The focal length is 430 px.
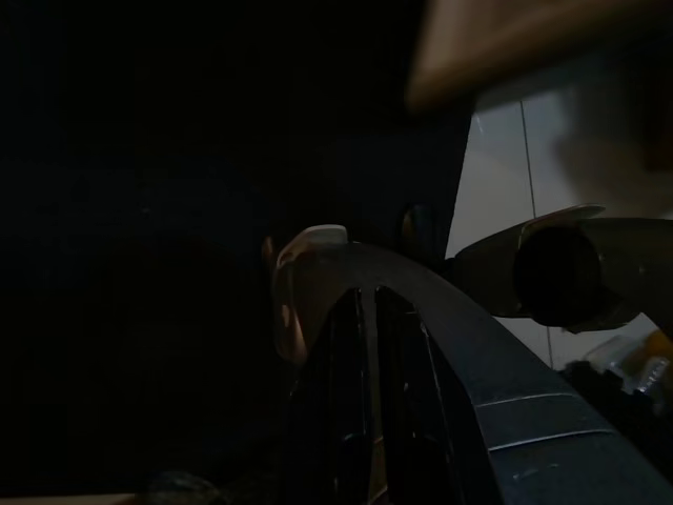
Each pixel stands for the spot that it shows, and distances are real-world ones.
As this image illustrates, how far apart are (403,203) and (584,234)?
33.8cm

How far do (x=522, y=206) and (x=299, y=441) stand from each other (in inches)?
30.50

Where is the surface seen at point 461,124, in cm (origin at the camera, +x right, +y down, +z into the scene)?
(19.2, -20.0, 68.1)

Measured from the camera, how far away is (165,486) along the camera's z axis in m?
0.529

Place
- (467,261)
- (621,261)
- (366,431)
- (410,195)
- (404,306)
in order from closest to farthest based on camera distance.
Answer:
1. (366,431)
2. (404,306)
3. (621,261)
4. (467,261)
5. (410,195)

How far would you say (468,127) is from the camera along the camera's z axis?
696 millimetres

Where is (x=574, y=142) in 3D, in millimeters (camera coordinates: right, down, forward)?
(442, -204, 807)

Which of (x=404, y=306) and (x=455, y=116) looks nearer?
(x=404, y=306)

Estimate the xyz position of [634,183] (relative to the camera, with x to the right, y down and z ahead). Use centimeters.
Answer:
(58.2, -13.3, 84.5)

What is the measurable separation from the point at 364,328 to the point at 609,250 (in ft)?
0.944

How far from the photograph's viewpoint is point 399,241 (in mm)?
652

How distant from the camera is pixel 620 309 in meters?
0.312

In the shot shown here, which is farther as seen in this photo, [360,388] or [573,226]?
[573,226]

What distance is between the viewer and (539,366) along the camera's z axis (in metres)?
0.152

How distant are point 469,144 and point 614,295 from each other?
0.435 meters

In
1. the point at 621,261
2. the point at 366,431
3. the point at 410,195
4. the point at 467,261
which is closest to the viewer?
the point at 366,431

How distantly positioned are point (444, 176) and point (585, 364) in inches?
18.52

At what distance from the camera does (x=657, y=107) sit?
84.0 cm

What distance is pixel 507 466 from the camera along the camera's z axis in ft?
0.340

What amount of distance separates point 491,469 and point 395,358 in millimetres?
27

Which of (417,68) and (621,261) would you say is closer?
(621,261)

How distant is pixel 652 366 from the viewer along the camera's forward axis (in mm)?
812

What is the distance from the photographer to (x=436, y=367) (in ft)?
0.277
